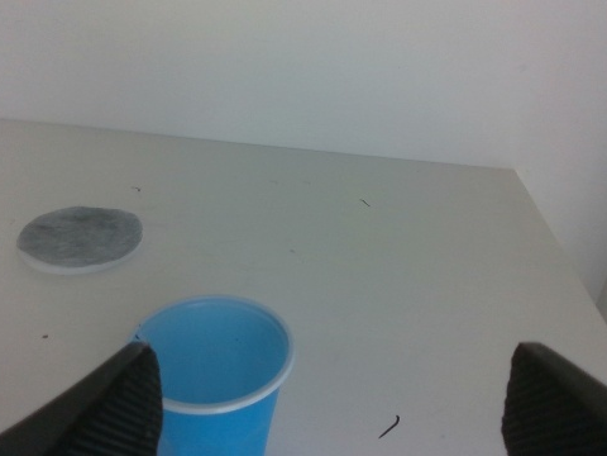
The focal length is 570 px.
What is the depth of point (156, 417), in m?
0.111
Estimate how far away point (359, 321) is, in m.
0.381
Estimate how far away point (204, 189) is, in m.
0.538
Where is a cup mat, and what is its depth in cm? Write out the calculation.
Position in the image: (80, 238)
Edges: (17, 240), (141, 240)
Span in the image = 141 - 17 = 124 px
Physical span ~ 9.0 cm
Depth = focal length * physical span / span in the image = 570 * 9.0 / 124 = 41.4 cm
